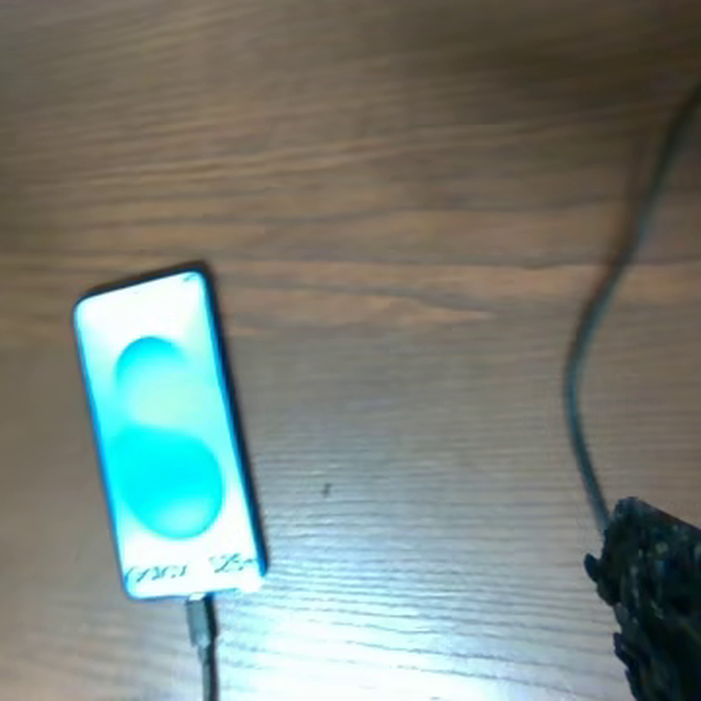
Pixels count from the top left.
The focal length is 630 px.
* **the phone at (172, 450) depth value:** 31cm
